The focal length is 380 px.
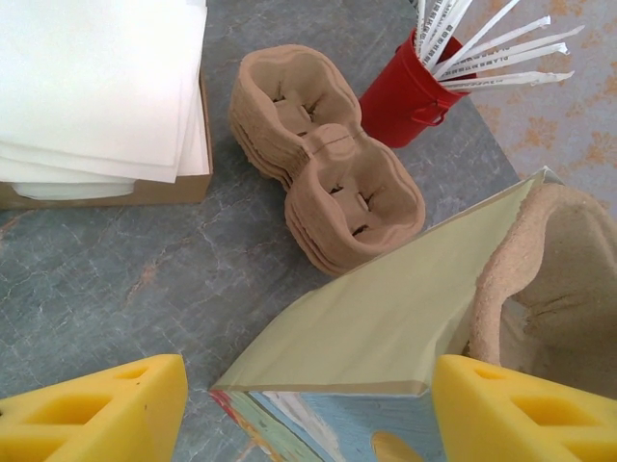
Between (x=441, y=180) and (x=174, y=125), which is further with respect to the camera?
(x=441, y=180)

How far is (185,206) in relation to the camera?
0.363m

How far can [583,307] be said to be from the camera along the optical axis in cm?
15.2

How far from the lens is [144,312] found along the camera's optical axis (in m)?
0.317

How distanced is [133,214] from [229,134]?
0.446 feet

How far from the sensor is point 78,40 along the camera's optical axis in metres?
0.313

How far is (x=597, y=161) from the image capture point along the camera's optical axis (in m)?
0.554

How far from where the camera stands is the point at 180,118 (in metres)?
0.329

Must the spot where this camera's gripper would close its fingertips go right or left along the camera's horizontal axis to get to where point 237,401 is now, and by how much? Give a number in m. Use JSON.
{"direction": "left", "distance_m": 0.045}

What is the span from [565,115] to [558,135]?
0.031 m

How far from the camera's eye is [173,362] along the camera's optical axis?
8.6 cm

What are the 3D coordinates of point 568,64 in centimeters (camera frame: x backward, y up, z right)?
(-54.8, 24.4, 38.6)

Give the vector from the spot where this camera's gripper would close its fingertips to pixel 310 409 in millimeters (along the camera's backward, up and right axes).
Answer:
(-66, -41, 2)

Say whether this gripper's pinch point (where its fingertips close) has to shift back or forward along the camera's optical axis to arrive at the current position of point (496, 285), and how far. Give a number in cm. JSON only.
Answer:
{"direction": "forward", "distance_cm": 1.9}

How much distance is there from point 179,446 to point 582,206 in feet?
1.012

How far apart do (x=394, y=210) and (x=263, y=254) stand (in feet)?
0.441

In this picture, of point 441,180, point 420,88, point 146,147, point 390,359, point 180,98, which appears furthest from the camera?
point 441,180

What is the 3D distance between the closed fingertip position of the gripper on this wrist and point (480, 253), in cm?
7.6

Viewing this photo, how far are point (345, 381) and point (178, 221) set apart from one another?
26.6 cm

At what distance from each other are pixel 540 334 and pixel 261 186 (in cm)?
29.5

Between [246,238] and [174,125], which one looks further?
[246,238]

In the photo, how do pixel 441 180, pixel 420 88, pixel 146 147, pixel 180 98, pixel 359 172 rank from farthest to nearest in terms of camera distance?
pixel 441 180 > pixel 420 88 > pixel 359 172 > pixel 180 98 > pixel 146 147

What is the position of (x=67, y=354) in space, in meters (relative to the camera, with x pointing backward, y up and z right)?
(-0.285, -0.093, -0.180)

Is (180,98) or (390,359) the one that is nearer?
(390,359)

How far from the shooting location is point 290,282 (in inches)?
14.94

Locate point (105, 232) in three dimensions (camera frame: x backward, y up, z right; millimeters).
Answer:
(-326, 0, -172)

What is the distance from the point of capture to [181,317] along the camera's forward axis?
1.074 feet
